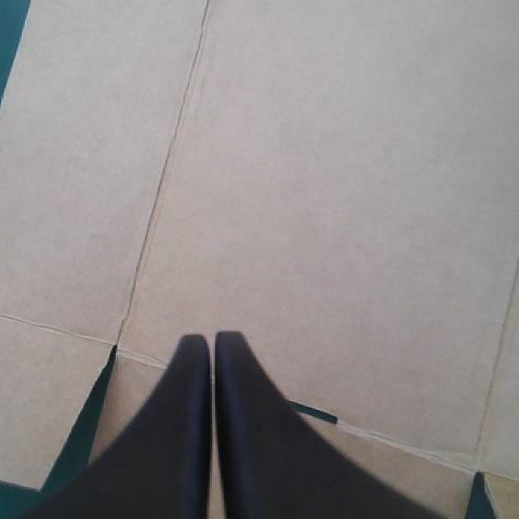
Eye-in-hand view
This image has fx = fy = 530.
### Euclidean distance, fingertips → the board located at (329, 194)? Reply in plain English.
approx 6.6 inches

